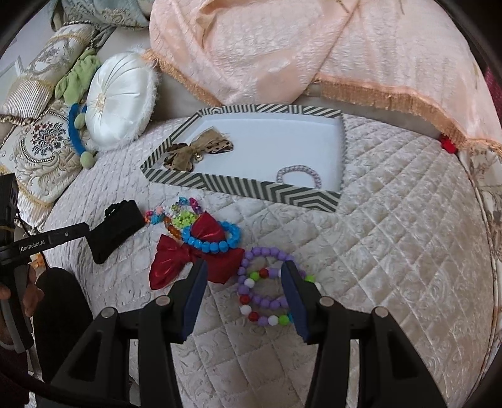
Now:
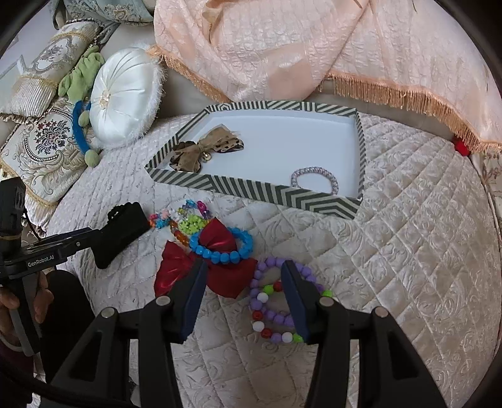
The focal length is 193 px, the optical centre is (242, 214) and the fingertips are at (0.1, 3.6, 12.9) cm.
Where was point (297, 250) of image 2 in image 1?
[281, 240]
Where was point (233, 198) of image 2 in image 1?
[223, 195]
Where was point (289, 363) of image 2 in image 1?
[276, 346]
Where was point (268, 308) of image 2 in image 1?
[255, 293]
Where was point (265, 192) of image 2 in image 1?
[252, 188]
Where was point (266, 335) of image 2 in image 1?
[253, 318]
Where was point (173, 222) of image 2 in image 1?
[167, 217]
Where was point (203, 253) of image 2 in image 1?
[195, 244]
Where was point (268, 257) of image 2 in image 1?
[255, 247]
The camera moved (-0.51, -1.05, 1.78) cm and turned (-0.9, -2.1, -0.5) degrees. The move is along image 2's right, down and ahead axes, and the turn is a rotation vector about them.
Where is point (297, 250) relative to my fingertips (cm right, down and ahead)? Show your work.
Same point in image 1: (281, 240)
Lens distortion: small
Without the rotation = (281, 240) rotated by (0.9, 2.1, 0.5) degrees = (288, 237)
Parallax in y = 237 - 250 = -13 px
Pixels from centre = 237 - 214 = 23 px
Depth = (focal length * move down - pixels from centre * move ahead) / parallax = (193 * (-1.05) - 23 * 1.78) / (-13) = (-202.65 - 40.94) / (-13) = -243.59 / (-13) = 18.7 cm
Right of the camera ~ 5.6 cm
Down from the camera ~ 3.6 cm
Offset = (right, down, depth) - fingertips = (5.6, 3.6, 18.7) - (0.1, 3.6, 12.9) = (5.5, 0.0, 5.8) cm
Is that point where the fingertips would close? no
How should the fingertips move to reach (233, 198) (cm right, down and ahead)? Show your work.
Same point in image 1: (223, 195)
Lens distortion: small
Without the rotation = (223, 195) rotated by (0.9, 2.1, 0.5) degrees = (230, 192)
Parallax in y = 192 - 198 = -6 px, too small to triangulate
Depth by eye ~ 25.4 cm
Right of the camera = (x - centre x) * depth / focal length = (233 - 242) * 25.4 / 193 = -1.2 cm
Down from the camera = (y - centre y) * depth / focal length = (198 - 214) * 25.4 / 193 = -2.1 cm
Offset = (right, down, depth) - fingertips = (-1.2, -2.1, 25.4) - (0.1, 3.6, 12.9) = (-1.3, -5.7, 12.5) cm
Is that point where the fingertips would close? no
